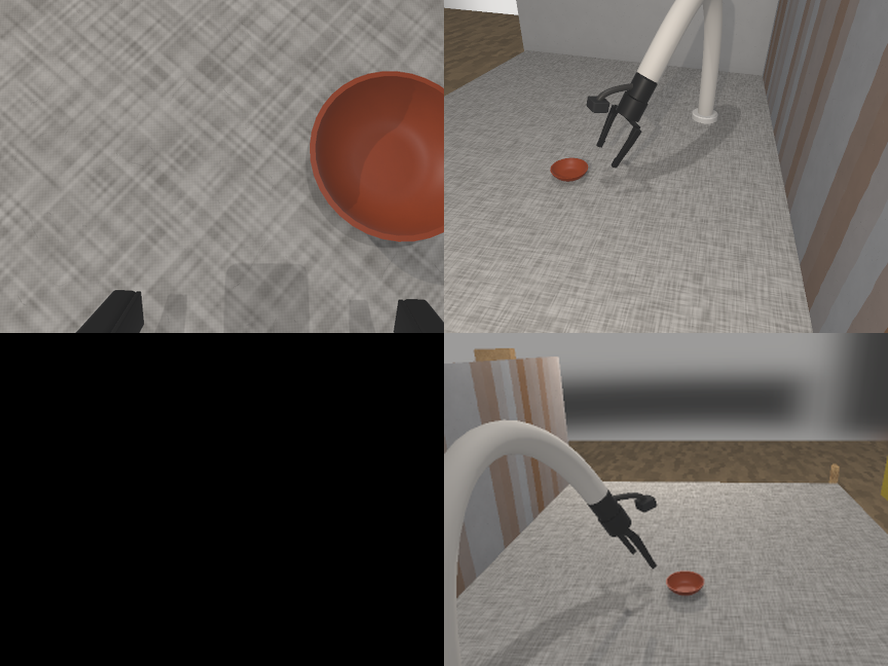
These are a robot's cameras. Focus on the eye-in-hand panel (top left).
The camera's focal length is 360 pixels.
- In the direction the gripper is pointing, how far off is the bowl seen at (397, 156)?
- Roughly 10.6 cm
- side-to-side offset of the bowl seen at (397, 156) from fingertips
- Right 7.3 cm
